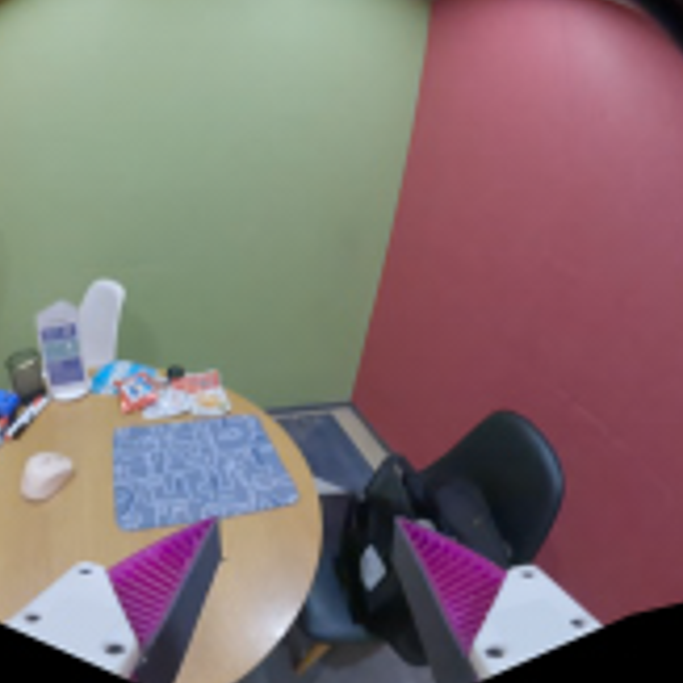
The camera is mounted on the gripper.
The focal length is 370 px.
Operator: Determine whether the spot at pixel column 559, row 152 or the spot at pixel column 517, row 199 is closer to the camera.
Robot: The spot at pixel column 559, row 152.
Operator: Need to know the nearer one: the spot at pixel column 161, row 647 or the spot at pixel column 278, row 525.
Robot: The spot at pixel column 161, row 647.
Operator: Say how far the spot at pixel column 517, row 199 is from the spot at pixel column 333, row 161. (Unit: centimetres)
Robot: 80.6 cm.
